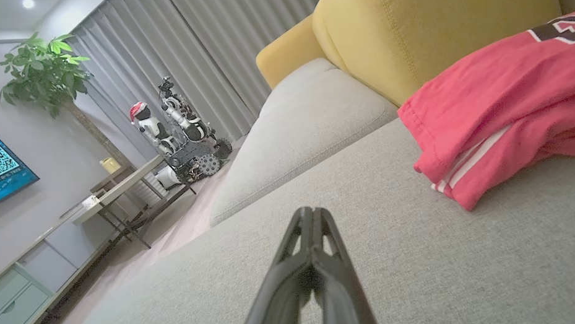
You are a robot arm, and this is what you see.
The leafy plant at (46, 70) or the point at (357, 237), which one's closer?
the point at (357, 237)
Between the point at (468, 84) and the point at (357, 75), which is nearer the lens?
the point at (468, 84)
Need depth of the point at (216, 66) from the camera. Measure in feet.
12.3ft
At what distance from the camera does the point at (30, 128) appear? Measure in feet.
9.4ft
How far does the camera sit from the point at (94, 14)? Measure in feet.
11.8ft
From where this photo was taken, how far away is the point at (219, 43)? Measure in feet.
12.0ft
